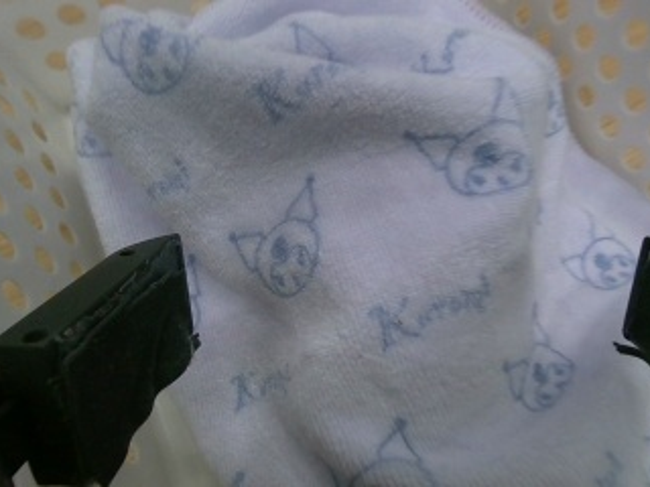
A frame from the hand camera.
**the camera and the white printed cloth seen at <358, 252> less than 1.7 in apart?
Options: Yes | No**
No

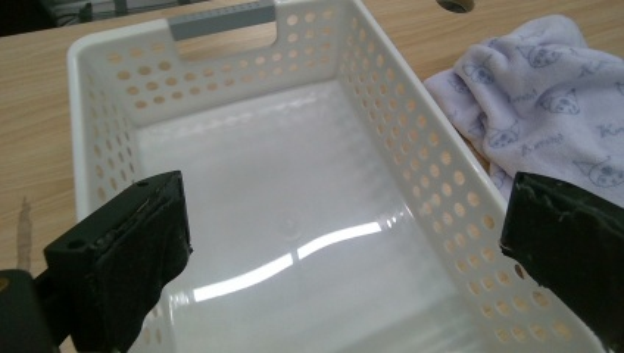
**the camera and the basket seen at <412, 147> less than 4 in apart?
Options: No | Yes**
No

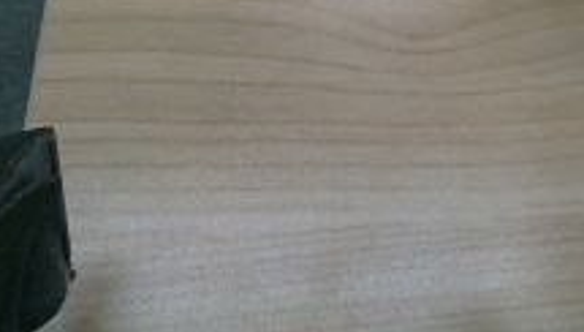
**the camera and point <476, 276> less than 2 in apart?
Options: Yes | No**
No

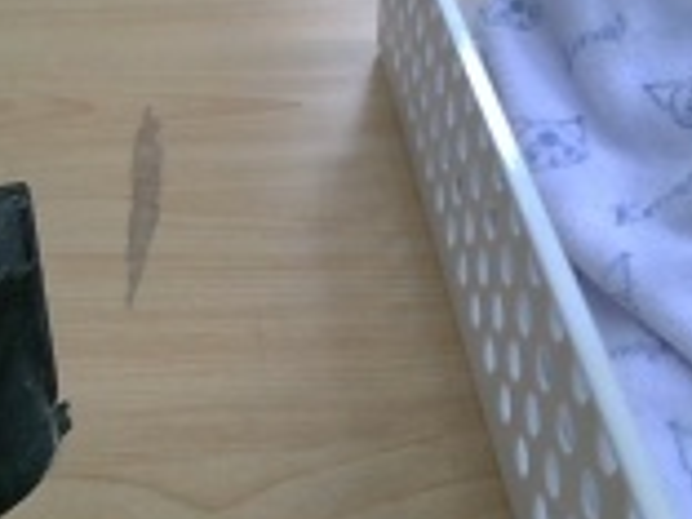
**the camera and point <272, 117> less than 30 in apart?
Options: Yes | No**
Yes

